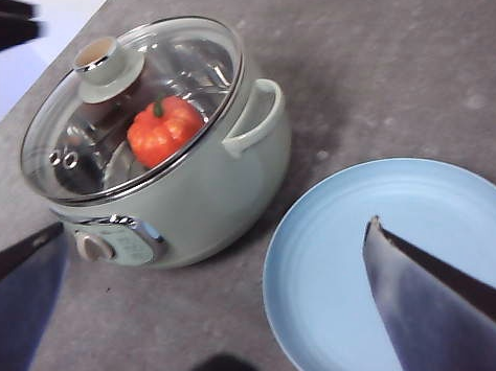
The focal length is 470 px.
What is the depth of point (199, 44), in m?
0.482
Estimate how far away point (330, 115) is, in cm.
50.8
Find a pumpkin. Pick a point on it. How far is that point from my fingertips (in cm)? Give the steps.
Where the fingertips would meet: pixel (216, 234), depth ≈ 13.4 cm
Pumpkin: pixel (164, 131), depth ≈ 45.4 cm
Ahead = object depth − fingertip depth = 45.4 − 13.4 = 32.0 cm
Right of the fingertips ≈ -5.0 cm
Down from the fingertips ≈ -3.8 cm
Total distance = √(ahead² + right² + down²) = √(32.0² + (-5.0)² + (-3.8)²) = 32.6 cm
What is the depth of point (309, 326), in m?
0.082
